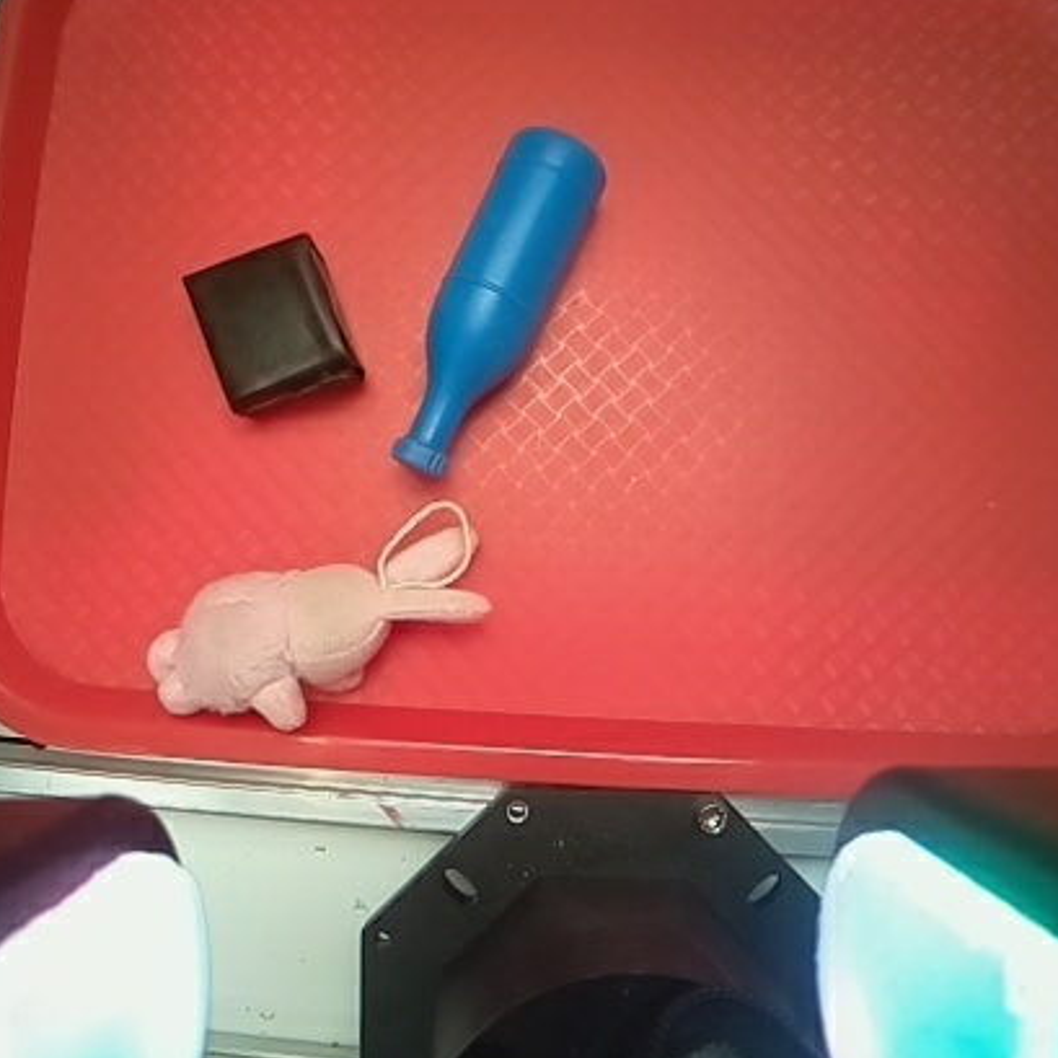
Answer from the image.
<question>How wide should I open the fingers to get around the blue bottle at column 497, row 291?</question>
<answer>I'd estimate 3.4 centimetres.</answer>
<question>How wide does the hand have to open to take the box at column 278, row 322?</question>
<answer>It's about 4.4 centimetres across.</answer>
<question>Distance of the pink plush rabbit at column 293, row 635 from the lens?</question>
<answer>The camera is 25.9 centimetres from the pink plush rabbit at column 293, row 635.</answer>
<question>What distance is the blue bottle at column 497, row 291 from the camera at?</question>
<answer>Roughly 27.0 centimetres from the viewpoint.</answer>
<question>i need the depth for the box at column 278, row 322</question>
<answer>27.9 centimetres from the camera.</answer>
